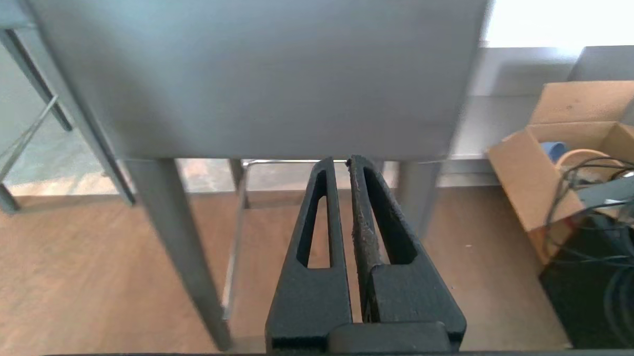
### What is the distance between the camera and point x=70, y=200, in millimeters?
The distance from the camera to point x=70, y=200 is 1026mm.

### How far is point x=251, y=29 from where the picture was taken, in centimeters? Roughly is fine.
The camera is separated from point x=251, y=29 by 27cm.

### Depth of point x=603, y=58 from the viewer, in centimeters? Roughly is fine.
From the lens, point x=603, y=58 is about 101cm away.

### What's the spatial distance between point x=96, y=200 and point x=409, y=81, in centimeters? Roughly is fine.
The 3D distance between point x=96, y=200 and point x=409, y=81 comes to 106cm.

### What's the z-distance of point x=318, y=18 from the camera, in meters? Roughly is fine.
The estimated depth of point x=318, y=18 from the camera is 0.26m.

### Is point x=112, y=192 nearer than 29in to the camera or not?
no

